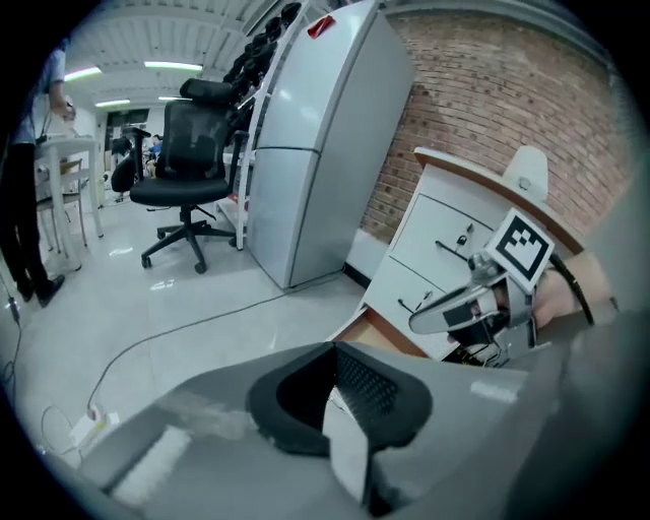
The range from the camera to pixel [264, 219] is 0.761 m.
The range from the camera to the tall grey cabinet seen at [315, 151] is 0.476 m.
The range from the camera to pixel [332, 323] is 0.718 m.
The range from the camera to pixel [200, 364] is 0.372 m.
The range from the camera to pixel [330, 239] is 0.845 m.
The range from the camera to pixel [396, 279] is 0.429 m.
